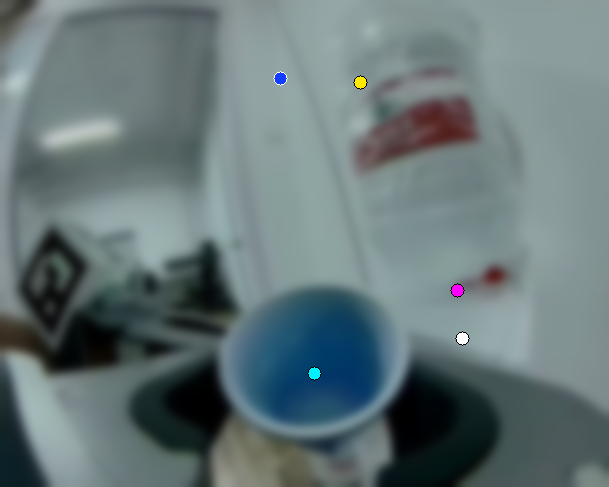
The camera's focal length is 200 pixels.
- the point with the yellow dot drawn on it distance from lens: 218 mm
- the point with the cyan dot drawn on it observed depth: 96 mm
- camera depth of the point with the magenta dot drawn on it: 230 mm
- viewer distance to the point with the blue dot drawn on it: 771 mm
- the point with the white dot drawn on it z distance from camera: 163 mm
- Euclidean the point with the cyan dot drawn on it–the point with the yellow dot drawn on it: 319 mm
